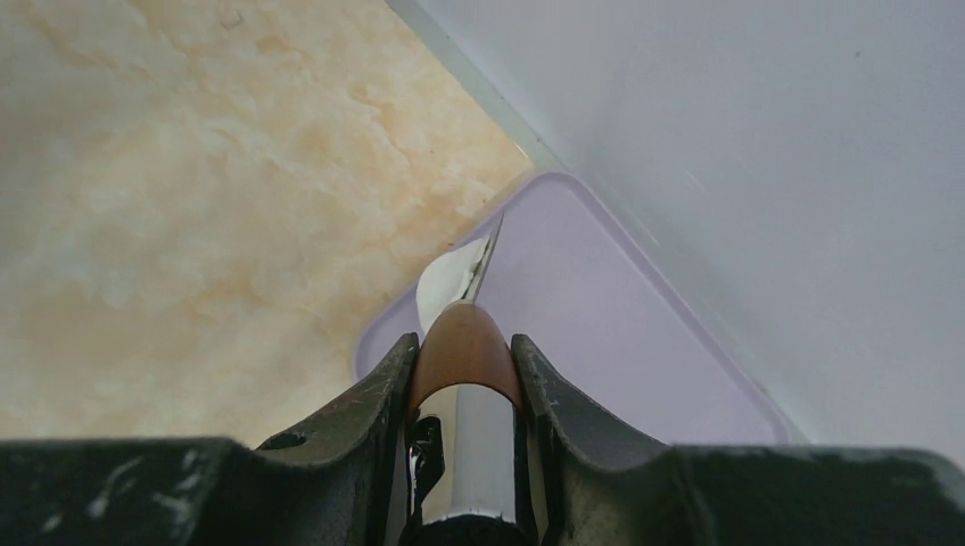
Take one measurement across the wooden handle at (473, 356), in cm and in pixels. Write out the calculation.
Physical size ≈ 2.3 cm
Opposite edges: (418, 360), (510, 354)
Apparent size = sqrt((510 - 418)^2 + (360 - 354)^2) = 92 px
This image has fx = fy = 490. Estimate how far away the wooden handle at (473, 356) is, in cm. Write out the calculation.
Distance from the camera = focal length * physical size / apparent size = 490 * 2.3 / 92 = 12.2 cm
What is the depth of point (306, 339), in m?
0.29
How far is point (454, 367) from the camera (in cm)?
11.0
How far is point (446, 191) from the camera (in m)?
0.34
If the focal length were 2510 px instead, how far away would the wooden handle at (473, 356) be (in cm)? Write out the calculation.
Distance from the camera = focal length * physical size / apparent size = 2510 * 2.3 / 92 = 62.8 cm
